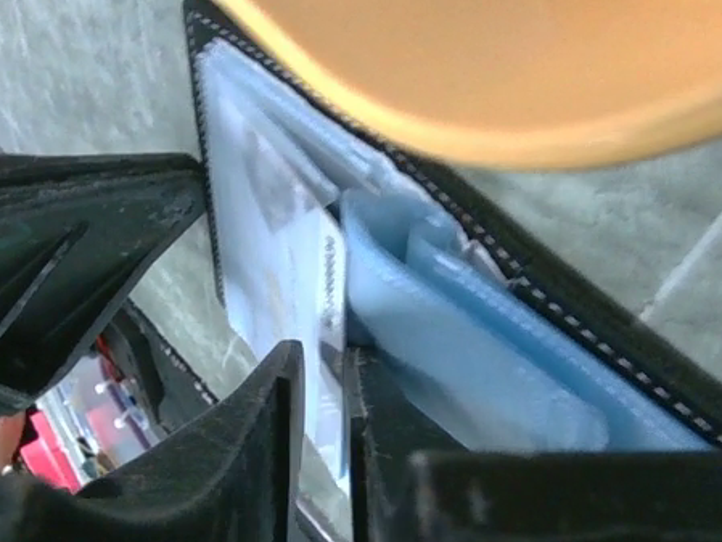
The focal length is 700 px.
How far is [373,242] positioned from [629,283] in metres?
0.04

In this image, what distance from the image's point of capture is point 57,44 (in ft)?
0.91

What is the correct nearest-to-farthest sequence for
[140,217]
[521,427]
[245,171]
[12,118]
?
[521,427] → [245,171] → [140,217] → [12,118]

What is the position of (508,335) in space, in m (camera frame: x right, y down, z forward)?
(0.022, 0.010, 0.105)

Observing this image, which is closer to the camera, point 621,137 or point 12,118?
point 621,137

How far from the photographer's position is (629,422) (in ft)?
0.31

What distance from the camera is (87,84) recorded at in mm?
266

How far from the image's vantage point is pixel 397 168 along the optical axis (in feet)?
0.39

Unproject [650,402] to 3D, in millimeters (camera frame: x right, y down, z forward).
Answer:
(40, 18, 95)

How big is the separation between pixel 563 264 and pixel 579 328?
1.0cm

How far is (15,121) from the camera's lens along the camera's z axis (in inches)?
16.60

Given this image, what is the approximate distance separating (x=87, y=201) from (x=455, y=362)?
11.2 cm

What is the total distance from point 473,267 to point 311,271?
0.144 ft

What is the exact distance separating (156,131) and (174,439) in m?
0.15

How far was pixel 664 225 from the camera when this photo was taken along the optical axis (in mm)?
88

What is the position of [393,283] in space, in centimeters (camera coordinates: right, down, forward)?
(0.5, 0.2, 11.8)

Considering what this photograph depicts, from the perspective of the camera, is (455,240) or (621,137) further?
(455,240)

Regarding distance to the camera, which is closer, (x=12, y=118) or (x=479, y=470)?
(x=479, y=470)

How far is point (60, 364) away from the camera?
197 mm

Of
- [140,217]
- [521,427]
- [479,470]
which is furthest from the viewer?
[140,217]

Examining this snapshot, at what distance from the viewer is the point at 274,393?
11.3 centimetres

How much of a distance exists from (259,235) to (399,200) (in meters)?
0.06

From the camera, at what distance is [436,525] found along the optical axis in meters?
0.03
